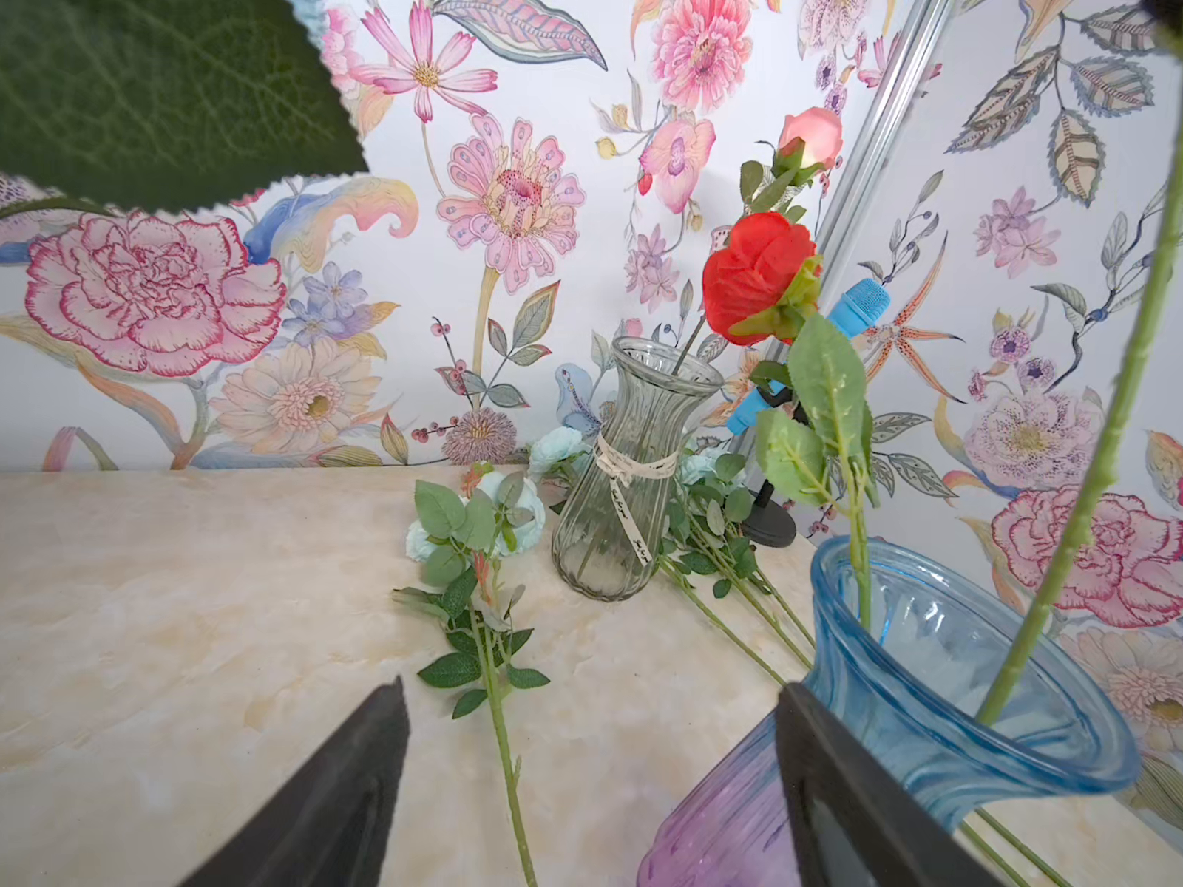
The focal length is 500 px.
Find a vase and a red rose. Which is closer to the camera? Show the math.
Vase: at (903, 678), depth ≈ 14.7 cm
Red rose: at (770, 260), depth ≈ 27.4 cm
Comparison: 14.7 < 27.4
Closer: vase
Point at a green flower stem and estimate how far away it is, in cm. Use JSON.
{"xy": [744, 648], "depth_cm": 45.5}
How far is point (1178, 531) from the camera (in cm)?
47.0
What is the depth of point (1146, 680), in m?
0.49
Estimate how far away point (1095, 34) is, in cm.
52.0
